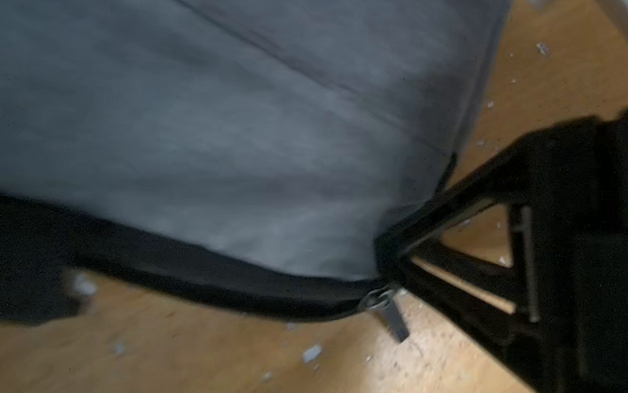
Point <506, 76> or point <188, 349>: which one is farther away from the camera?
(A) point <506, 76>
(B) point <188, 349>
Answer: (A)
